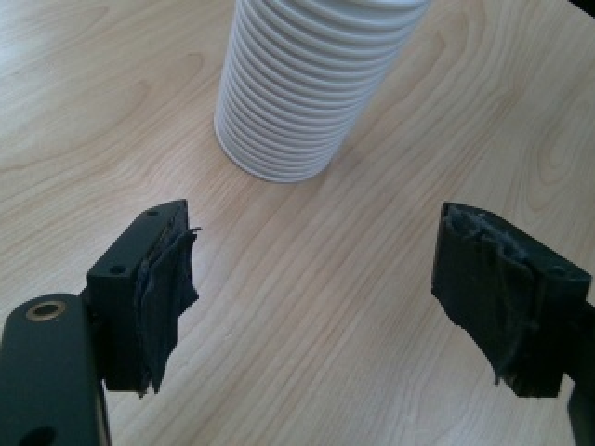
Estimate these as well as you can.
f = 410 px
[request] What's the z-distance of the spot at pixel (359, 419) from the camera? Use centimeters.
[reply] 17.4
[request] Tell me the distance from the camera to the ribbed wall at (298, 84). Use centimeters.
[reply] 16.2
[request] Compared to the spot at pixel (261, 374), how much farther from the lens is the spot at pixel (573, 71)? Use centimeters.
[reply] 20.1
